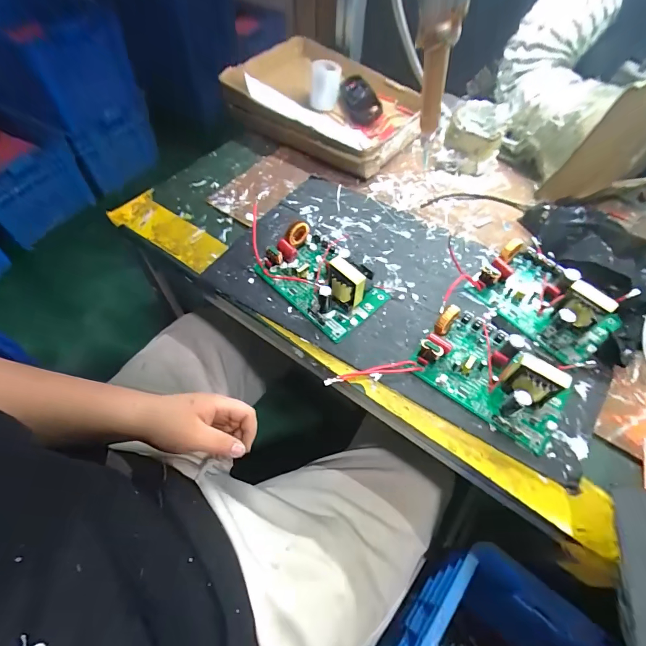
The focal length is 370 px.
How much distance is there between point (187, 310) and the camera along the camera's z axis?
27.86 inches

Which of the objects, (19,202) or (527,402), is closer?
(527,402)

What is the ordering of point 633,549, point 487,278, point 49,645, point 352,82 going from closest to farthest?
point 49,645, point 633,549, point 487,278, point 352,82

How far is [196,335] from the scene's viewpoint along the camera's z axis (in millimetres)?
637

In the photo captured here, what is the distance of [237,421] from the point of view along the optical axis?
411 millimetres

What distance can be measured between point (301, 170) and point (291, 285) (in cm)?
23.5

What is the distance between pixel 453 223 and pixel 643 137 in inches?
9.12

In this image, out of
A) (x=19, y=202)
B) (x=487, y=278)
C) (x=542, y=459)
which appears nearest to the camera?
(x=542, y=459)

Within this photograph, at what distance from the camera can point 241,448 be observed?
0.389 meters

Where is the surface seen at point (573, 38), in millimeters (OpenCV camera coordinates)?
(326, -370, 484)

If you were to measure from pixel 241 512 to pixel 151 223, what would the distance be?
400 millimetres

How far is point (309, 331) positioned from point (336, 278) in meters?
0.069

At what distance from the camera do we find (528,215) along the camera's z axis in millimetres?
516

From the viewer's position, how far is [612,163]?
1.544 feet

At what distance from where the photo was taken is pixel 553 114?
0.506m

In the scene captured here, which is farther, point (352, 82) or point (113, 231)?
point (113, 231)

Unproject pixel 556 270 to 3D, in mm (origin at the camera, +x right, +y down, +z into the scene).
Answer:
(280, -63, 445)

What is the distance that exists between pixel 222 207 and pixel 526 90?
1.483 feet

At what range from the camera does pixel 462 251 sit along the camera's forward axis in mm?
488

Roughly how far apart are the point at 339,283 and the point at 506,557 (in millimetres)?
366

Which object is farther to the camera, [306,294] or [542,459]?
[306,294]

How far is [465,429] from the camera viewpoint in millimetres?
370

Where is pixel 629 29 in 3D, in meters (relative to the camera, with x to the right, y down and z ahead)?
(0.407, -0.391, 0.495)
